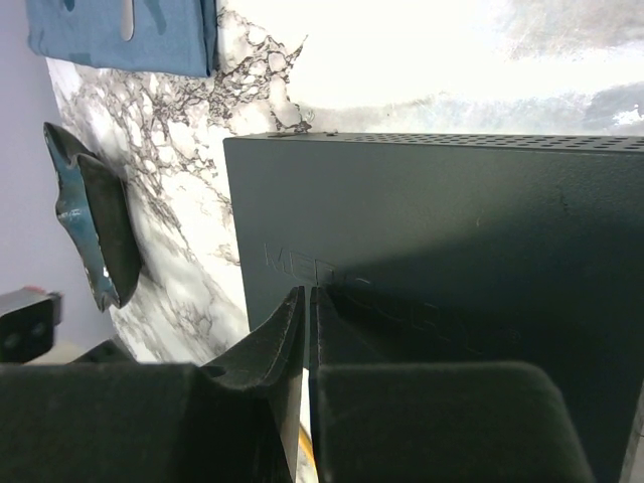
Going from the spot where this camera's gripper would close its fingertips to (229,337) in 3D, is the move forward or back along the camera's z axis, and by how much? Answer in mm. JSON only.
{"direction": "forward", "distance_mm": 146}

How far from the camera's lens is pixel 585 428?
9.0cm

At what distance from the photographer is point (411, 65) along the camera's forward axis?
12.5 cm

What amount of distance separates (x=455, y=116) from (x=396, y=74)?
0.084 feet

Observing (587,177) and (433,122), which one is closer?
(587,177)

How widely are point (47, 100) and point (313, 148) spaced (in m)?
0.574

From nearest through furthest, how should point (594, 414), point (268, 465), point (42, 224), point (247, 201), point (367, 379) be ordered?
point (367, 379) → point (268, 465) → point (594, 414) → point (247, 201) → point (42, 224)

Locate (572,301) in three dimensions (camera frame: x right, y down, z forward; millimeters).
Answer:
(53, 12, 84)

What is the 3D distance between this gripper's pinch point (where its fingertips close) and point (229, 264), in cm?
12.5

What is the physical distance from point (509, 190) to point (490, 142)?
0.014 meters

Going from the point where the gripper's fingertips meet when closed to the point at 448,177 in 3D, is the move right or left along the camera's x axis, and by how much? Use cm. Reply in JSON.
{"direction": "right", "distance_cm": 3.7}

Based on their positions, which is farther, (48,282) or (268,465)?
(48,282)

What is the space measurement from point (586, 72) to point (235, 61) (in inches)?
6.13

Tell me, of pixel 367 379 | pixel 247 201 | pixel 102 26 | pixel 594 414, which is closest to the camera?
pixel 367 379

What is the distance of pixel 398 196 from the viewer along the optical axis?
0.111 metres

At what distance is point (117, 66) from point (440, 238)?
0.938 feet

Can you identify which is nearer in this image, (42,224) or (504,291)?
(504,291)

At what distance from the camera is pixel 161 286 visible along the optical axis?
0.389 metres

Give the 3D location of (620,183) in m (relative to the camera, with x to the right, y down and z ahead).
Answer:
(0.055, -0.011, 0.072)

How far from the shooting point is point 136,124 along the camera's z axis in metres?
0.319

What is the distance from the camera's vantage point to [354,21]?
0.448ft

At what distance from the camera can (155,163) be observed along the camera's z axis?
31.3 cm

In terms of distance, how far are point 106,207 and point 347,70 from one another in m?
0.308

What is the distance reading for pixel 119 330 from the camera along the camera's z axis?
2.081 feet

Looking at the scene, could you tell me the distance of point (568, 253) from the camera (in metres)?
0.082

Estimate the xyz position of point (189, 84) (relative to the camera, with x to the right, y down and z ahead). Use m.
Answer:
(-0.081, -0.096, 0.235)

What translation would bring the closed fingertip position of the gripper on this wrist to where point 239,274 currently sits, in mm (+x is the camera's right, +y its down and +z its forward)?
(-48, 0, 106)
